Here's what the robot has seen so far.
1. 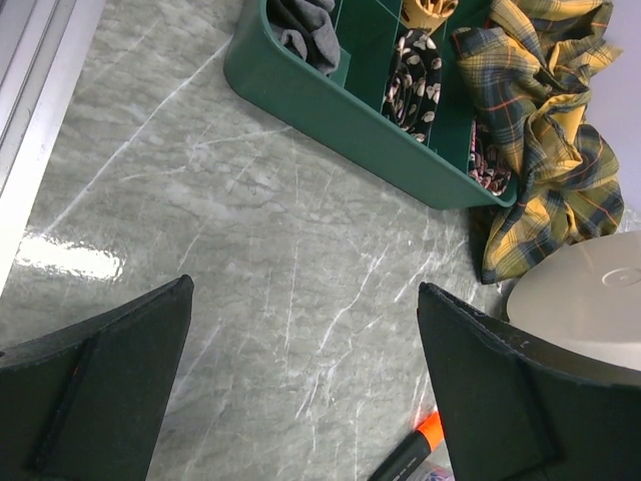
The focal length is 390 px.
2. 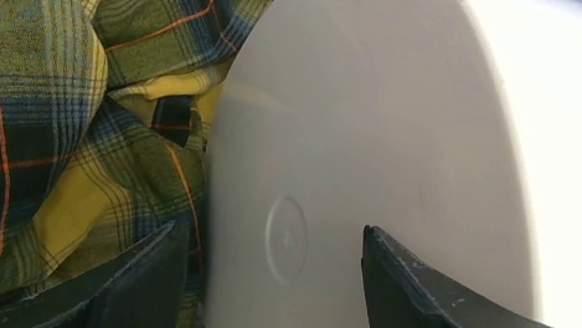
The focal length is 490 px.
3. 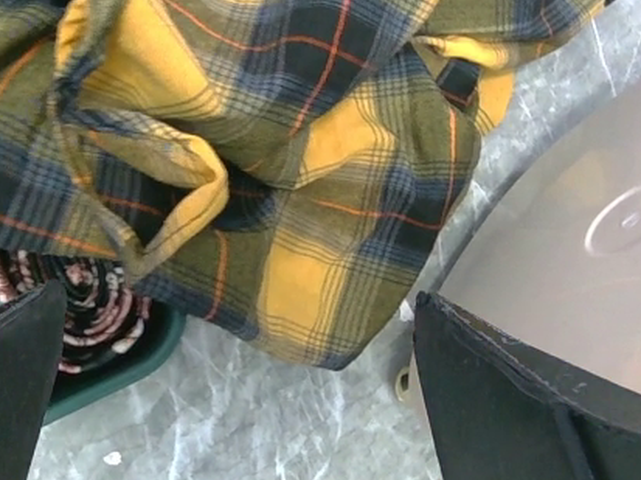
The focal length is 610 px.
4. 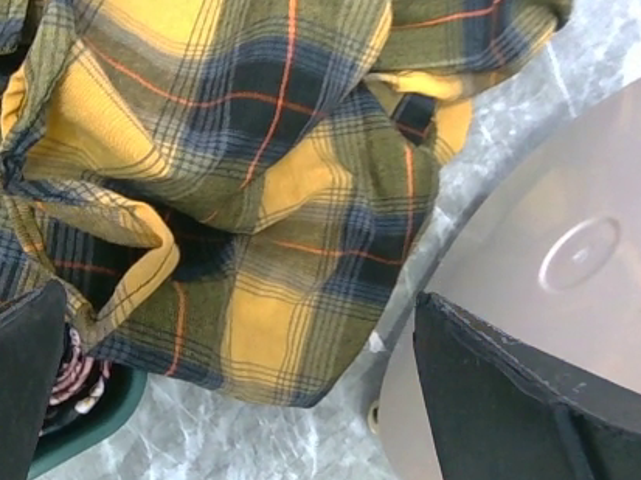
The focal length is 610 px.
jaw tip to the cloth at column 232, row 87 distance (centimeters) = 10.6
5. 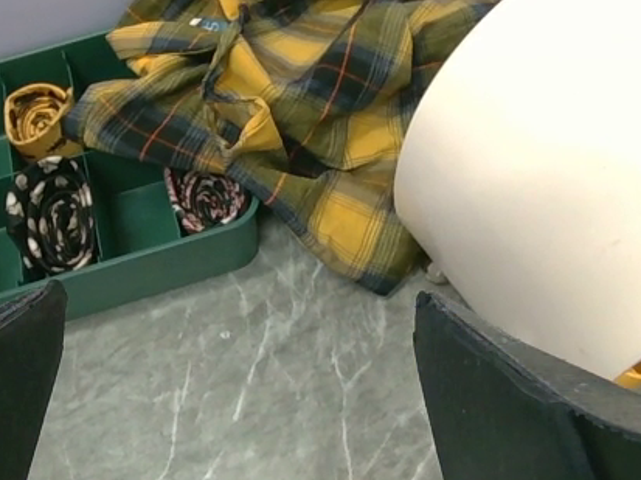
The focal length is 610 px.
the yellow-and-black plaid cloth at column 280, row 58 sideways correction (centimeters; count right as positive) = 1.6
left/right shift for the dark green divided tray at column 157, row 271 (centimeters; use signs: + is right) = -7.4
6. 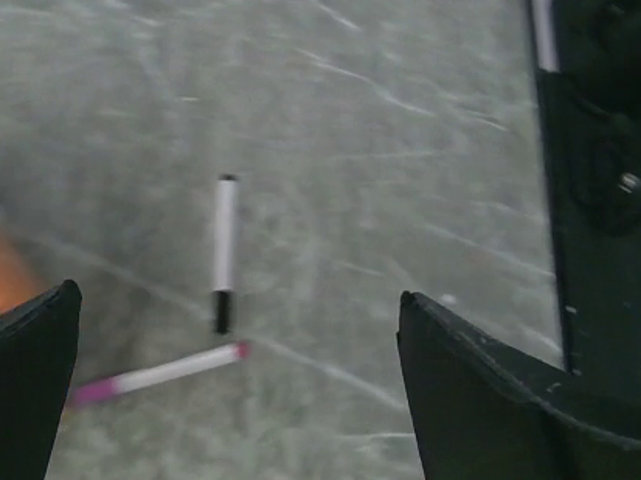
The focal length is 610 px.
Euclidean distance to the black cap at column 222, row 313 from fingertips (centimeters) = 29.1
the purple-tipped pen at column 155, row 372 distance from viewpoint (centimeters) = 42.6
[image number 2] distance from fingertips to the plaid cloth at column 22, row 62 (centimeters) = 11.9
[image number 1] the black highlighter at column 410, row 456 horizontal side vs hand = right
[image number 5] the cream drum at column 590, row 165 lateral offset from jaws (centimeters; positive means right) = 14.9
